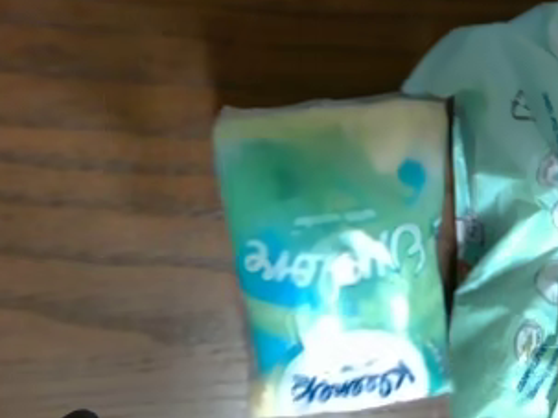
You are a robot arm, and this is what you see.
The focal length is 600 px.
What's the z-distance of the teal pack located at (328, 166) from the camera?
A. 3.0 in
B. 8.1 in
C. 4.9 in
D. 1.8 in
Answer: C.
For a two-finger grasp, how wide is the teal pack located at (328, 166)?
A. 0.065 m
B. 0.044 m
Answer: B.
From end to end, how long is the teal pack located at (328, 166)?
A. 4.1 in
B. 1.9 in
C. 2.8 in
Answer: C.
